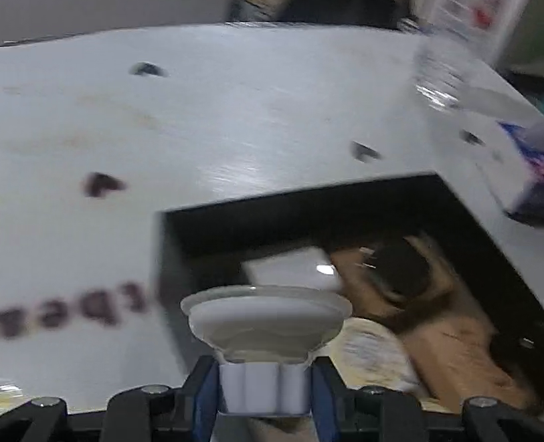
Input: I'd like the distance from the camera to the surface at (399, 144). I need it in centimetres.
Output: 47.6 cm
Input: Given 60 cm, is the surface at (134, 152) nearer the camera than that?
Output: yes
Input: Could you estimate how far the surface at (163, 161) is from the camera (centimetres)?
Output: 38.2 cm
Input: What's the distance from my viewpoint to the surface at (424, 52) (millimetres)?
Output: 545 mm
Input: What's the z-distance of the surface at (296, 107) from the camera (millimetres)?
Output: 477 mm
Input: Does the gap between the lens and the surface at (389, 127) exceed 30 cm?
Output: yes
